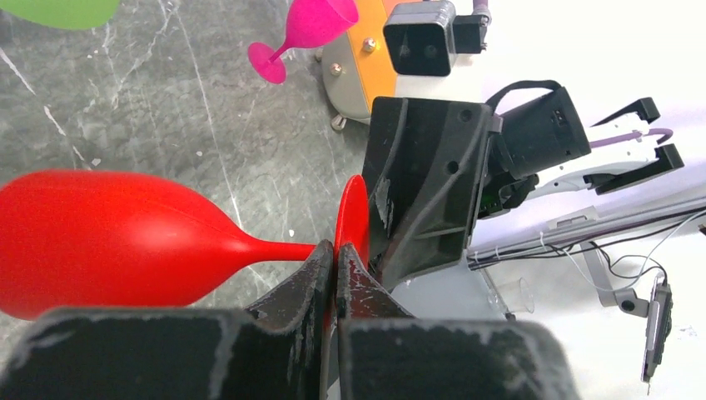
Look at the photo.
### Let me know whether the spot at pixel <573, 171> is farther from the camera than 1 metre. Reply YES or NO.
NO

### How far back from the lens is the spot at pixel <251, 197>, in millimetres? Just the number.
475

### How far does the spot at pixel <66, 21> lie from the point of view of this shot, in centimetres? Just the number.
19.2

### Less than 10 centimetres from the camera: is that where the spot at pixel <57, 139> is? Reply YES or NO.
NO

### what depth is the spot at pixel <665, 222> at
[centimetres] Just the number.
71.7

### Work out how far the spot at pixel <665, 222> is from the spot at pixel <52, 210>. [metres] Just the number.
0.950

